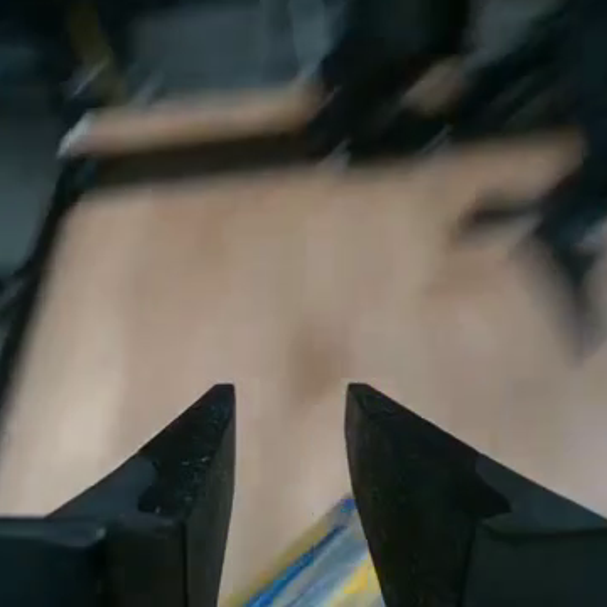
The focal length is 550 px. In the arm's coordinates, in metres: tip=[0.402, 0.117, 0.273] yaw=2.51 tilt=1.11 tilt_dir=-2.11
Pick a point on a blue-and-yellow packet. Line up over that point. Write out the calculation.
Blue-and-yellow packet: pixel (309, 557)
Going straight down, the gripper lands: below the picture
Offset right in the picture: about -0.014 m
Offset up in the picture: about 0.060 m
Picture right, in the arm's axes = (cos(yaw), sin(yaw)) = (cos(2.51), sin(2.51)) = (-0.807, 0.590)
Picture up, in the arm's axes = (-sin(yaw), cos(yaw)) = (-0.590, -0.807)
Move = offset right * picture right + offset up * picture up = -0.014 * (-0.807, 0.590) + 0.060 * (-0.590, -0.807) = (-0.024, -0.057) m
New position = tip + move = (0.402, 0.117) + (-0.024, -0.057) = (0.378, 0.060) m
Distance to move = sqrt((-0.024)^2 + (-0.057)^2) = 0.062 m
Lined up to begin with (within 0.02 m)? 0.062 >= 0.02, so no
